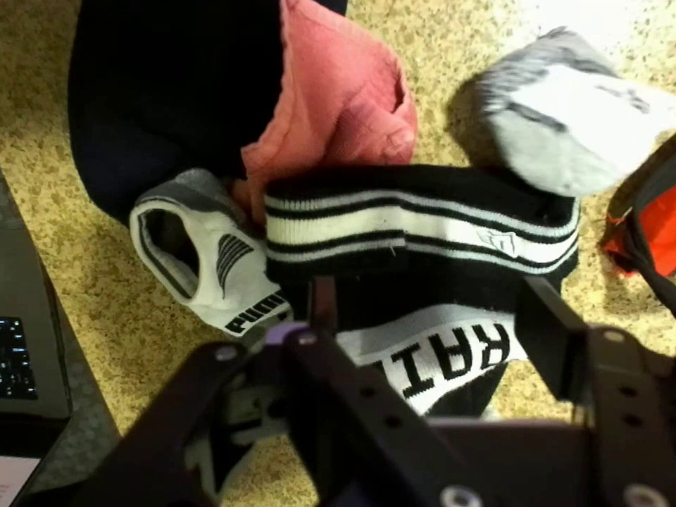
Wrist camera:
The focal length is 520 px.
nearer the camera? the spot at [408, 419] or the spot at [583, 332] Answer: the spot at [408, 419]
Range to the spot at [177, 278]? Answer: 29.4 cm
So which is further, the spot at [610, 478] or the spot at [277, 114]? Answer: the spot at [277, 114]
